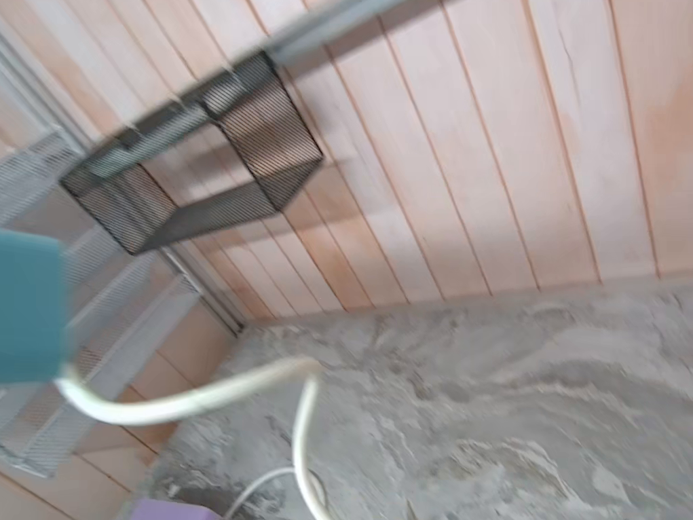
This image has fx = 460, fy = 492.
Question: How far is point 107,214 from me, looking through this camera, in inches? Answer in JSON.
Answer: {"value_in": 28.0}

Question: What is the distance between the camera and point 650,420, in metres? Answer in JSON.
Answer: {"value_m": 0.372}

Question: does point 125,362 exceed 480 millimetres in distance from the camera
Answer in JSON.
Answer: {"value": true}

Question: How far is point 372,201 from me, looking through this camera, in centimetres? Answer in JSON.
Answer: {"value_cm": 65.1}

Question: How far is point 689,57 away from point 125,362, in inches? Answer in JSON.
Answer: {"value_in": 30.8}

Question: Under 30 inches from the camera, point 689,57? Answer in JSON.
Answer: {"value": true}

